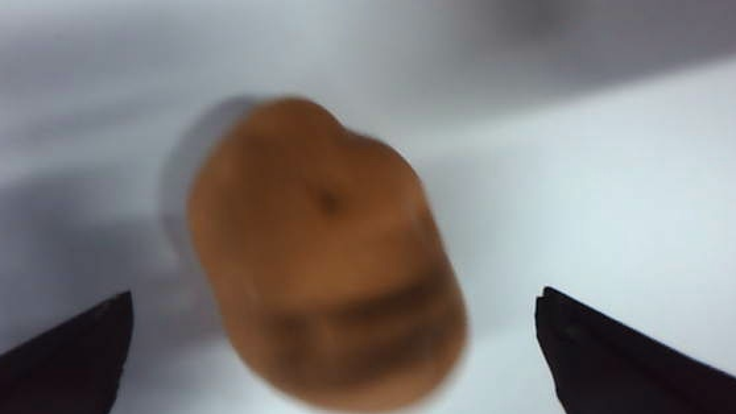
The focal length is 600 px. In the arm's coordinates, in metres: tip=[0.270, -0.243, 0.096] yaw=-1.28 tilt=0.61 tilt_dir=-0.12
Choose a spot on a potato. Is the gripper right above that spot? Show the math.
Potato: at (323, 252)
Spot straight below the gripper: (308, 309)
Error right in the image ≈ 0.005 m
Error up in the image ≈ 0.015 m
Image right, in the arm's axes = (cos(yaw), sin(yaw)) = (cos(-1.28), sin(-1.28)) = (0.287, -0.958)
Image up, in the arm's axes = (-sin(yaw), cos(yaw)) = (0.958, 0.287)
Move = error right · image right + error up · image up = 0.005 · (0.287, -0.958) + 0.015 · (0.958, 0.287) = (0.016, 0.000) m
Target = tip + move = (0.270, -0.243) + (0.016, 0.000) = (0.286, -0.243) m
Distance to move = √(0.016² + 0.000²) = 0.016 m
Lined up (within 0.02 m)? 0.016 < 0.02, so yes
